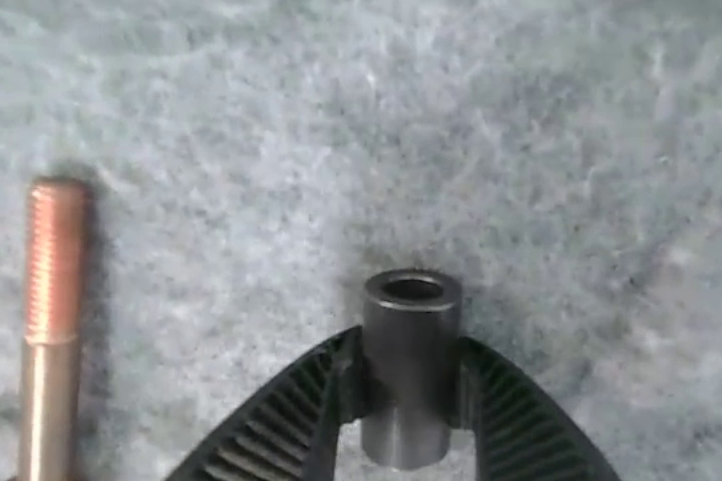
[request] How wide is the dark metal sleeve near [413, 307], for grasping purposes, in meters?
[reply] 0.017 m
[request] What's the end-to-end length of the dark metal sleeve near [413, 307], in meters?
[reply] 0.038 m
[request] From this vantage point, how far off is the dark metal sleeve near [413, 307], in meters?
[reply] 0.105 m
